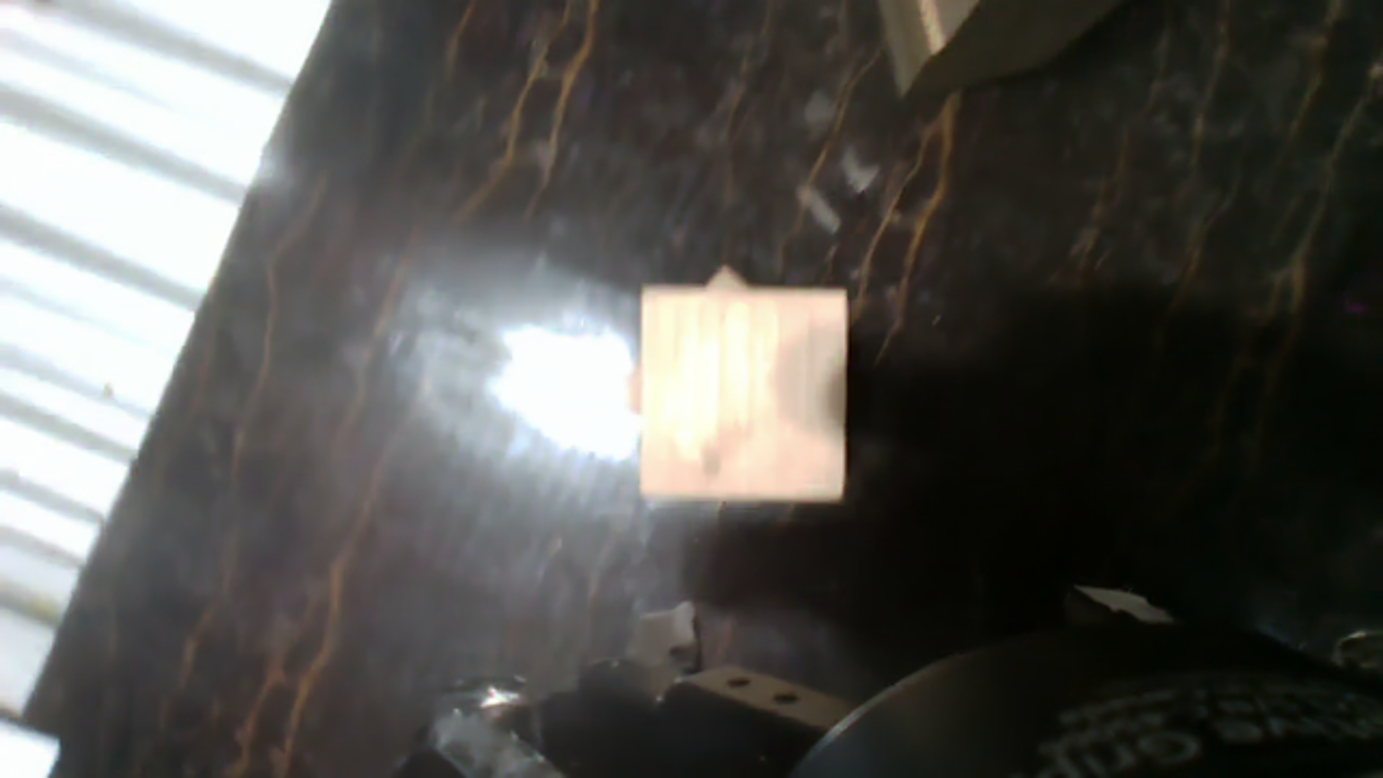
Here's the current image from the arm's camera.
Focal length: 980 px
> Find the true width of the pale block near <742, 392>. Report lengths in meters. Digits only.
0.047
